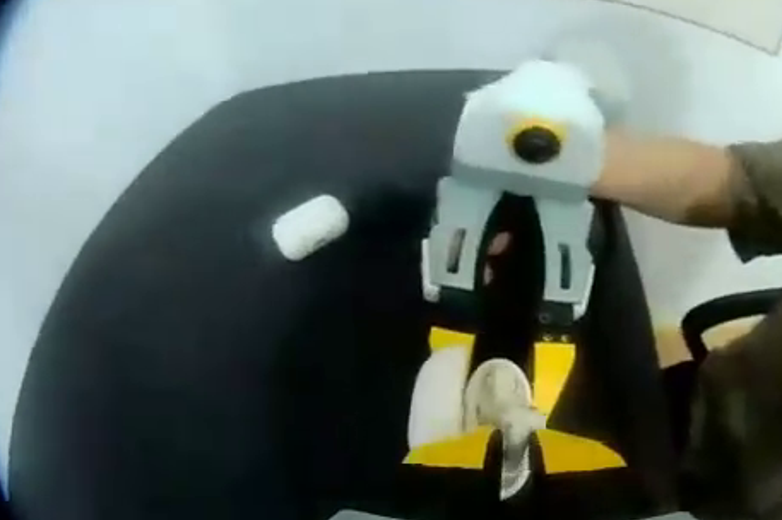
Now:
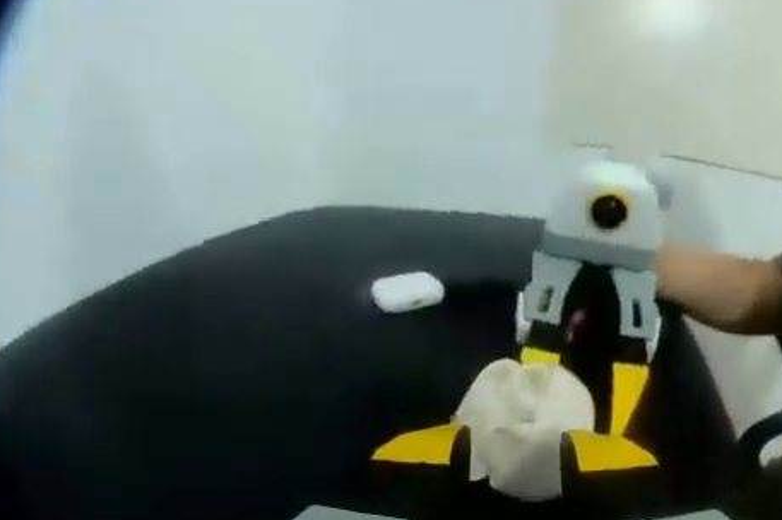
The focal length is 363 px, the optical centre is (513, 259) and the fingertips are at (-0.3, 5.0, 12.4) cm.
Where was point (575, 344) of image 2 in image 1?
[494, 287]
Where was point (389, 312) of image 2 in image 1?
[293, 259]
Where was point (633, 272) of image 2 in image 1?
[564, 205]
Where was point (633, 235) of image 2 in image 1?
[567, 169]
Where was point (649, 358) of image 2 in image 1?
[577, 319]
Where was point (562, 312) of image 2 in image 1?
[476, 265]
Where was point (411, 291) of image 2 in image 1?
[313, 228]
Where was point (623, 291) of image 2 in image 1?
[550, 234]
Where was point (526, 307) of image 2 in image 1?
[432, 263]
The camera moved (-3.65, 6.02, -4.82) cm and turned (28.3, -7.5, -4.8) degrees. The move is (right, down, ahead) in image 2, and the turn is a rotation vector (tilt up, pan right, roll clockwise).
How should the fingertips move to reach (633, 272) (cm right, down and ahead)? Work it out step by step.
In image 1: (564, 205)
Lens distortion: small
With the camera's turn undone = (564, 205) rotated by (-28.3, 7.5, 4.8) degrees = (616, 398)
Disparity in y = 398 - 272 = 126 px
Pixels from centre = 398 - 259 = 139 px
Depth = (focal length * move down - pixels from centre * move ahead) / disparity = (363 * 6.02 - 139 * (-4.82)) / 126 = (2185.26 - (-669.98)) / 126 = 2855.24 / 126 = 22.7 cm
Right of the camera: about 7.8 cm
Down from the camera: about 0.8 cm
Offset = (right, down, depth) - fingertips = (7.8, 0.8, 22.7) - (-0.3, 5.0, 12.4) = (8.1, -4.2, 10.3) cm
Between the fingers? no
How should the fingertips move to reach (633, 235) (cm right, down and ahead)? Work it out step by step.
In image 1: (567, 169)
Lens distortion: small
With the camera's turn undone = (567, 169) rotated by (-28.3, 7.5, 4.8) degrees = (618, 359)
Disparity in y = 359 - 235 = 124 px
Pixels from centre = 359 - 259 = 100 px
Depth = (focal length * move down - pixels from centre * move ahead) / disparity = (363 * 6.02 - 100 * (-4.82)) / 124 = (2185.26 - (-482)) / 124 = 2667.26 / 124 = 21.5 cm
Right of the camera: about 7.4 cm
Down from the camera: about -1.5 cm
Offset = (right, down, depth) - fingertips = (7.4, -1.5, 21.5) - (-0.3, 5.0, 12.4) = (7.7, -6.5, 9.1) cm
Between the fingers? no
